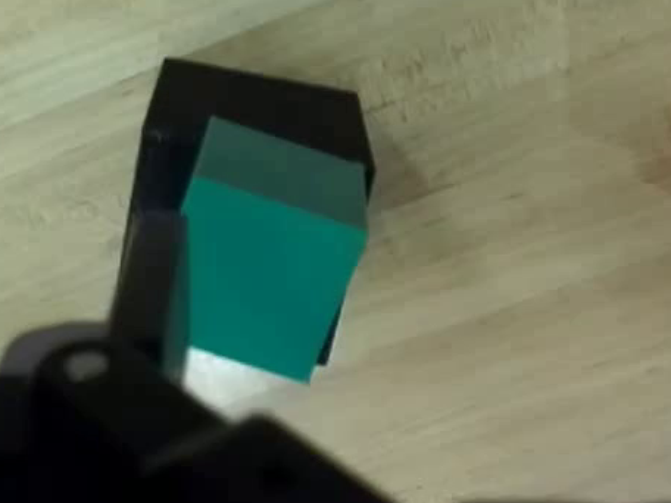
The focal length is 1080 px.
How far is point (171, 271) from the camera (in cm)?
13.6
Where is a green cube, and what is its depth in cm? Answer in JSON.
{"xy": [277, 193], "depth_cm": 25.8}
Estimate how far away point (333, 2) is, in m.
0.352
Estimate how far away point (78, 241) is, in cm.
38.6
